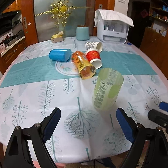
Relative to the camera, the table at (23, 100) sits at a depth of 9.0 in.
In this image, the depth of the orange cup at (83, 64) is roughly 10.5 in.
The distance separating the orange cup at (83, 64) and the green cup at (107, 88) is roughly 5.7 in.
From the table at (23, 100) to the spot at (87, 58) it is 12.3 in.
